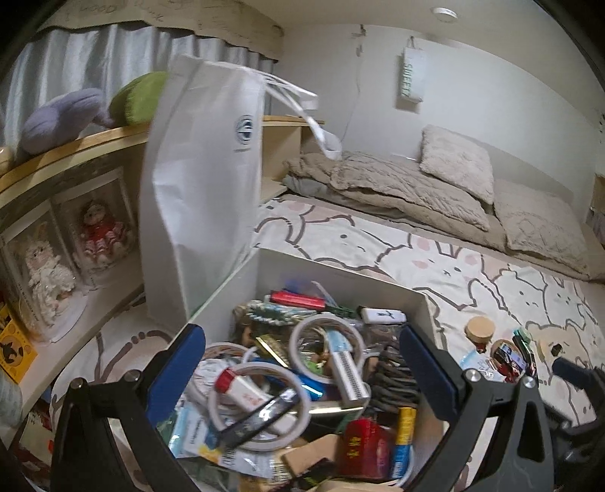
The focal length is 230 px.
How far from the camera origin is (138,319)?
30.6 centimetres

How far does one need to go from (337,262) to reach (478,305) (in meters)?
0.37

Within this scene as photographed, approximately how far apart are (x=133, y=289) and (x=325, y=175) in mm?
748

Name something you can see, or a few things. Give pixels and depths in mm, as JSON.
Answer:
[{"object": "white-and-red stick", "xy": [245, 392], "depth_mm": 176}, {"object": "red packet", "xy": [362, 450], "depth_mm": 135}]

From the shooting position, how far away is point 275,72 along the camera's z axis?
1033 mm

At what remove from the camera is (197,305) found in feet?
1.00

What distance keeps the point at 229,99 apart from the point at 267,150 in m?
0.78

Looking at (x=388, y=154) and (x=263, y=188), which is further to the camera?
(x=388, y=154)

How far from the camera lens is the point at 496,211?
763 mm

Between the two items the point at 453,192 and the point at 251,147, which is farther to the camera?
the point at 453,192

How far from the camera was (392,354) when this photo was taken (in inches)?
9.04

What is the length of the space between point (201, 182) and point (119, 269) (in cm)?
30.9

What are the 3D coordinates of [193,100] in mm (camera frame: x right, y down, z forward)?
(-101, -150, 165)

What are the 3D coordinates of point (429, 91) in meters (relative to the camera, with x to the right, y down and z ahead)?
(0.658, -0.855, 0.809)

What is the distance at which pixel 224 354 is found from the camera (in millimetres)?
243

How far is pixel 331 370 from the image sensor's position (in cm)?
23.4

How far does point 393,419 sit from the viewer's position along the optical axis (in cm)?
18.0

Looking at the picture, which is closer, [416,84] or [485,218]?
[485,218]
